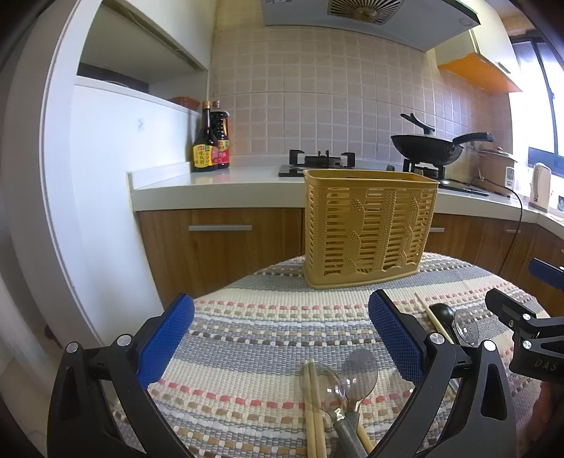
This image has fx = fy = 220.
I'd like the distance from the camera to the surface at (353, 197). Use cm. approx. 23.1 cm
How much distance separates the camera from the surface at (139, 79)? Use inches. approx. 26.2 in
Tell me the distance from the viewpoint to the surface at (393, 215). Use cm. approx. 24.3 cm
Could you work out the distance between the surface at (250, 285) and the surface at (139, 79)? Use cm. approx. 110.2 cm
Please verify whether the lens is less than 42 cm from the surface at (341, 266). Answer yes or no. yes
